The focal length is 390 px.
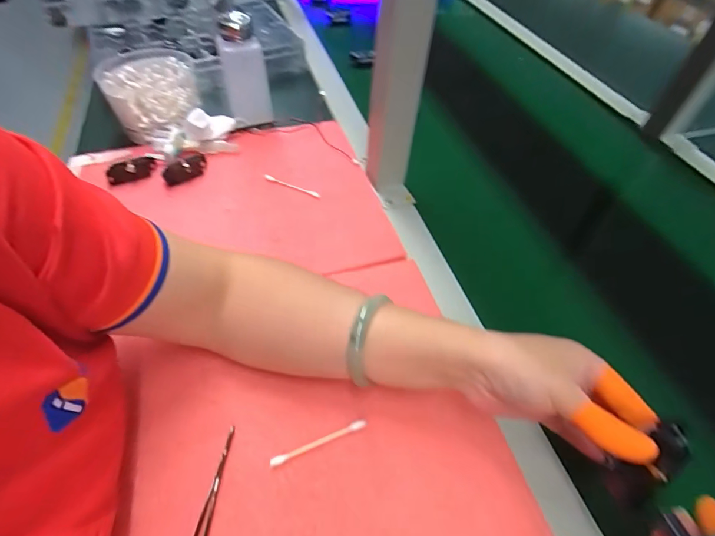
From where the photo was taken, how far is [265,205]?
448mm

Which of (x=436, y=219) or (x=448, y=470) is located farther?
(x=436, y=219)

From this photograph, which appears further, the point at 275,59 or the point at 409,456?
the point at 275,59

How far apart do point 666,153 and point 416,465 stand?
23.12 inches

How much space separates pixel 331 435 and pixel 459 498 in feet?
0.322

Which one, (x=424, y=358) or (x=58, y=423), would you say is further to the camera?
(x=424, y=358)

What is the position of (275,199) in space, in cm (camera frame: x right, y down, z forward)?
(-9.5, -8.0, 45.2)

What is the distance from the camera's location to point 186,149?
0.488 metres

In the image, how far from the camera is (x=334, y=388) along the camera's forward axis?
0.311m

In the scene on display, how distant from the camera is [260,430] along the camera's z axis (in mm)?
290

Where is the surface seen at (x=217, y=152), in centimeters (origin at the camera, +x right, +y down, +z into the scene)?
(-17.8, -14.7, 49.3)

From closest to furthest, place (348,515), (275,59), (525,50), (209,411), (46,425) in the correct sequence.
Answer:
(46,425) → (348,515) → (209,411) → (275,59) → (525,50)

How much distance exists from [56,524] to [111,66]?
0.548m

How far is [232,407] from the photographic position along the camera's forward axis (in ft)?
0.978

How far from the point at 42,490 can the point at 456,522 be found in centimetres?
23.8

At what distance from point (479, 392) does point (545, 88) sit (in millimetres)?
696

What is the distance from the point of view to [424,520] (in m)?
0.258

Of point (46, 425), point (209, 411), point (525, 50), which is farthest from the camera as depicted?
point (525, 50)

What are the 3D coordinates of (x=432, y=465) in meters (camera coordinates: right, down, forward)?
(0.054, 0.142, 0.279)

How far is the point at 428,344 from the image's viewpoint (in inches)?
10.44

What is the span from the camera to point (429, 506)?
263mm

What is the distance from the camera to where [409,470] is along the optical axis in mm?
276

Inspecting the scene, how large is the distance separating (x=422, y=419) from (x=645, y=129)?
56.6 centimetres
